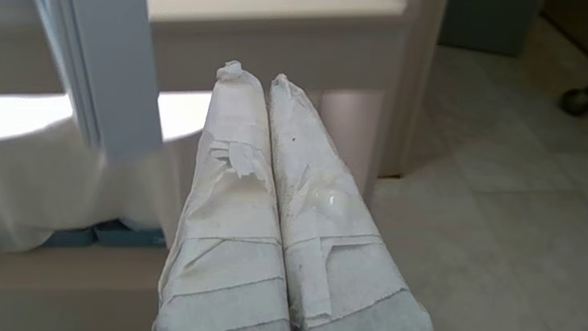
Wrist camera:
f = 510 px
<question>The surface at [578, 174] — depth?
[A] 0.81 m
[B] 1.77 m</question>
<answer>B</answer>
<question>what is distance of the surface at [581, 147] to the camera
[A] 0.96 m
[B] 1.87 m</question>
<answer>B</answer>
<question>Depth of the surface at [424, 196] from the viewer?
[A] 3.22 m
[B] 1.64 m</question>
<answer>B</answer>
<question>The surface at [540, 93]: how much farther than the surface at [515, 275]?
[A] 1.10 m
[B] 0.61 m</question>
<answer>B</answer>
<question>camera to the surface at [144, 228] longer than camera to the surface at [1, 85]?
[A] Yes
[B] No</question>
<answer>A</answer>
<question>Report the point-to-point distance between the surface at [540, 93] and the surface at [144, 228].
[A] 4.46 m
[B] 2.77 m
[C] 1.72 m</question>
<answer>C</answer>
